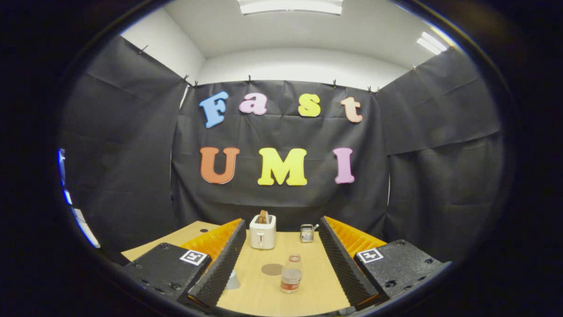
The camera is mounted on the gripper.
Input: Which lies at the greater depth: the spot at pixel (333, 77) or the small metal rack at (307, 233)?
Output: the spot at pixel (333, 77)
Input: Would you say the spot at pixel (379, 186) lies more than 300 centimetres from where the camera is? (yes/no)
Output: no
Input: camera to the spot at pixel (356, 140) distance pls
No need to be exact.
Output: 111 centimetres
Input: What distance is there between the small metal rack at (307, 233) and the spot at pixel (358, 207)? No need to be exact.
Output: 52 centimetres
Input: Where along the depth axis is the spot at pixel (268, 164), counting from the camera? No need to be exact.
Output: 109 centimetres
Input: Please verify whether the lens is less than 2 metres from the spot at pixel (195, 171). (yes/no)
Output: yes
